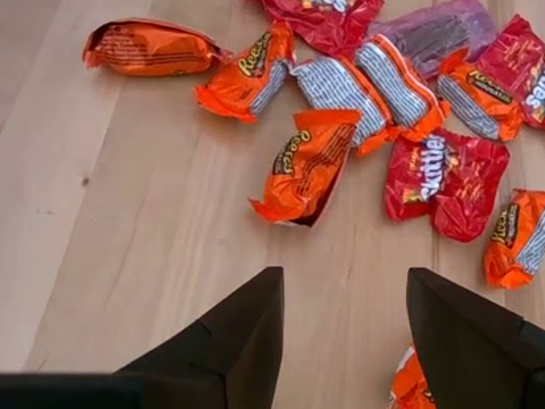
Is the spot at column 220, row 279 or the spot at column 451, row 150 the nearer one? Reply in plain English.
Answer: Checking the spot at column 220, row 279 against the spot at column 451, row 150, the one with less depth is the spot at column 220, row 279.
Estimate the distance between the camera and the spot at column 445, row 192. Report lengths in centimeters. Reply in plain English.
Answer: Relative to the camera, the spot at column 445, row 192 sits at a depth of 23.8cm.
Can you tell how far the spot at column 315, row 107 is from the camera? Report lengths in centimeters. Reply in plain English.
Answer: The z-distance from the camera to the spot at column 315, row 107 is 25.0cm.
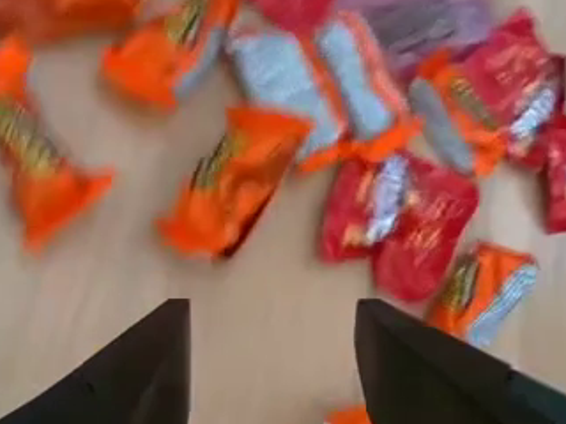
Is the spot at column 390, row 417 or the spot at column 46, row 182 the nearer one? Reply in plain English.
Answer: Checking the spot at column 390, row 417 against the spot at column 46, row 182, the one with less depth is the spot at column 390, row 417.
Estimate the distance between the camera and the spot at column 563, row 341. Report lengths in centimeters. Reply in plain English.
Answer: Relative to the camera, the spot at column 563, row 341 sits at a depth of 31.8cm.
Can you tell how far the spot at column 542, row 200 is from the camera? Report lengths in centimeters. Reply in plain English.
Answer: The z-distance from the camera to the spot at column 542, row 200 is 33.5cm.
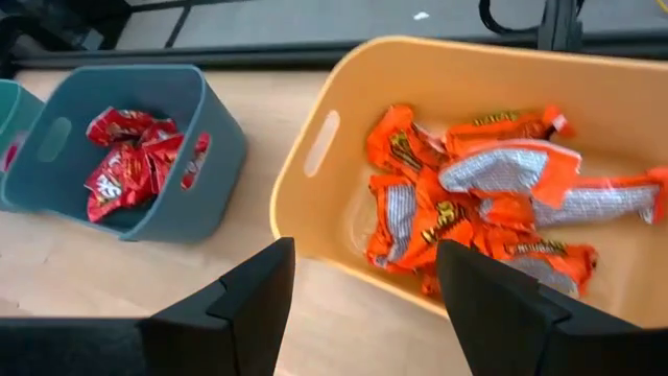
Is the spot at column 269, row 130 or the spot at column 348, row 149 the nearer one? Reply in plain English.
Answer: Checking the spot at column 269, row 130 against the spot at column 348, row 149, the one with less depth is the spot at column 348, row 149.
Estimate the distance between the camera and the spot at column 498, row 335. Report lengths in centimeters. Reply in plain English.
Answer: Relative to the camera, the spot at column 498, row 335 sits at a depth of 7.3cm.
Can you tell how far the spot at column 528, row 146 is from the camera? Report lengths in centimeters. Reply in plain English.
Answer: The z-distance from the camera to the spot at column 528, row 146 is 18.3cm.
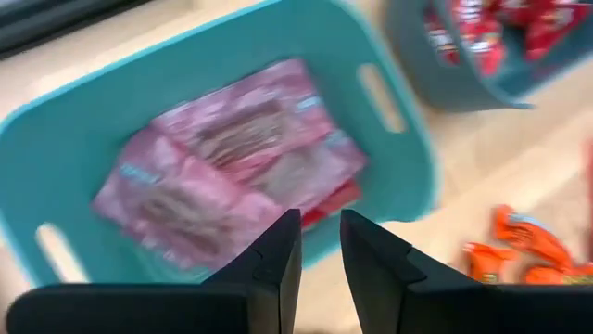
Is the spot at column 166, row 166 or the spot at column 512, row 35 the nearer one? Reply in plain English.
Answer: Checking the spot at column 166, row 166 against the spot at column 512, row 35, the one with less depth is the spot at column 166, row 166.
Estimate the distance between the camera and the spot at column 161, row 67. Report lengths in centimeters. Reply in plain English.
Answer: Relative to the camera, the spot at column 161, row 67 sits at a depth of 15.9cm.
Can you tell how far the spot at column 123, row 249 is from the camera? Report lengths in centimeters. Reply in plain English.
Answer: The z-distance from the camera to the spot at column 123, row 249 is 19.9cm.
